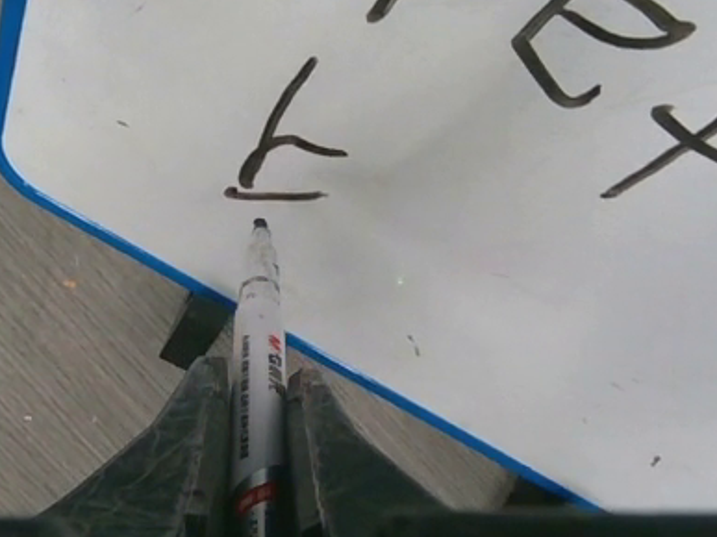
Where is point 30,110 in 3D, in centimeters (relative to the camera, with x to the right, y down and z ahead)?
(-9.6, -4.6, 22.6)

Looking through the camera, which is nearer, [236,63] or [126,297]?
[236,63]

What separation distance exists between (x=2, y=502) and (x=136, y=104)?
0.16 meters

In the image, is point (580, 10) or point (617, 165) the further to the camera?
point (617, 165)

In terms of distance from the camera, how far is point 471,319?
0.796ft

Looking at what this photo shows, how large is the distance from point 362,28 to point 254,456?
0.340 feet

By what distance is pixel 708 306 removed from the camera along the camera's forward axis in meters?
0.21

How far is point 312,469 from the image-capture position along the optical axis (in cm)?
9.3

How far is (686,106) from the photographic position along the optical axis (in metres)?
0.17

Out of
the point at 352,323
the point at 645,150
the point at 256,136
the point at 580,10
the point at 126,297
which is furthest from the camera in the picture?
the point at 126,297

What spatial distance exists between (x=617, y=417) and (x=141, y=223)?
0.527ft

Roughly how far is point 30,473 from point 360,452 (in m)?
0.22

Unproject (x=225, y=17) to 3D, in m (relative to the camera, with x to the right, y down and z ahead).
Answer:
(-0.032, -0.059, 0.187)

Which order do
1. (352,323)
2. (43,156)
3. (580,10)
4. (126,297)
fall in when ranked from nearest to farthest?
(580,10)
(43,156)
(352,323)
(126,297)

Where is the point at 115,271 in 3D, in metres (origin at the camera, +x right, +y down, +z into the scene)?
(-0.087, 0.001, 0.279)

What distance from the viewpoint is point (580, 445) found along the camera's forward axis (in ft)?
0.90

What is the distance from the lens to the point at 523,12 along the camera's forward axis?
0.17 m

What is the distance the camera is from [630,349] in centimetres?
23.2

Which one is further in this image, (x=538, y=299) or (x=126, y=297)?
(x=126, y=297)

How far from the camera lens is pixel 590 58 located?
170 mm

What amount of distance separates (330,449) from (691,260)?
13.4 centimetres

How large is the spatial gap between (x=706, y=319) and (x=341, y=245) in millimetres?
98

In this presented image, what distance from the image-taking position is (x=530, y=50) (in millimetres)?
173
